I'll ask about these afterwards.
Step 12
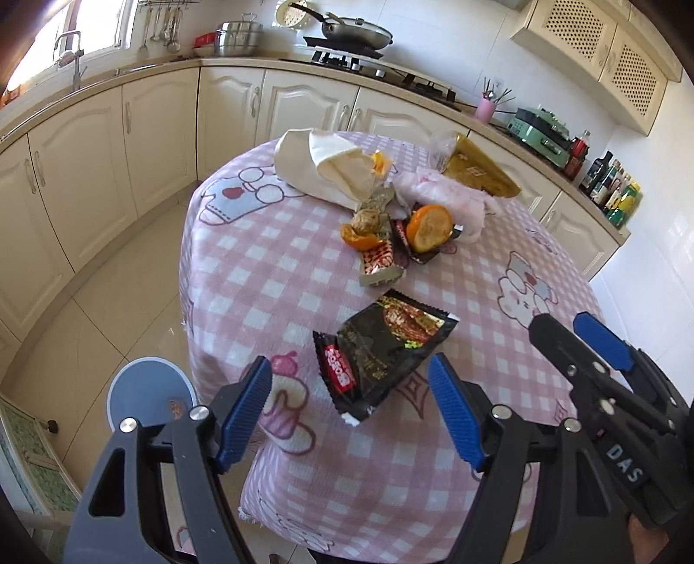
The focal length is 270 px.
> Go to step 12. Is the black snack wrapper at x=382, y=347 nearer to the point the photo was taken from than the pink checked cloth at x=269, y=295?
Yep
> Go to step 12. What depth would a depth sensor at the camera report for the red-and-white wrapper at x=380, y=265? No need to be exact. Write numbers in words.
Nineteen centimetres
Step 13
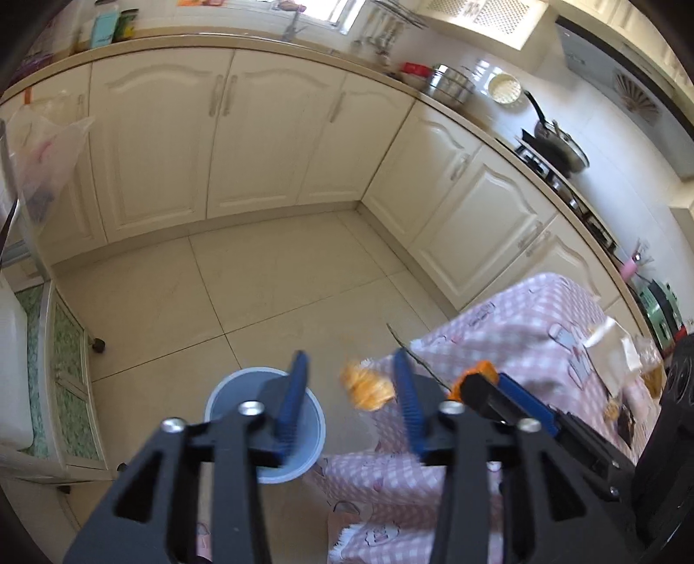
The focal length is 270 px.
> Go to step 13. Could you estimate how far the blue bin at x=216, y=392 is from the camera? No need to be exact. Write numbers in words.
Forty-six centimetres
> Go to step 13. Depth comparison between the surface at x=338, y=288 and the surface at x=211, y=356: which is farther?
The surface at x=338, y=288
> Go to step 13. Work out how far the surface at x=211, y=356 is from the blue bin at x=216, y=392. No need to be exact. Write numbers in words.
Thirty-two centimetres
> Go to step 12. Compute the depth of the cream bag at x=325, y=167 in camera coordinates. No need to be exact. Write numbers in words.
Nineteen centimetres
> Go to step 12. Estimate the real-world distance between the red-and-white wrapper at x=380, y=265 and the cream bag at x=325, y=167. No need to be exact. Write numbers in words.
Nine centimetres
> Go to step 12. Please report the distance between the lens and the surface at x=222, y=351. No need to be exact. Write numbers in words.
Thirteen centimetres
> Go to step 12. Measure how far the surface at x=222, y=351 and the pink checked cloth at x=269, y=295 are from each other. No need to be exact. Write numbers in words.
Four centimetres
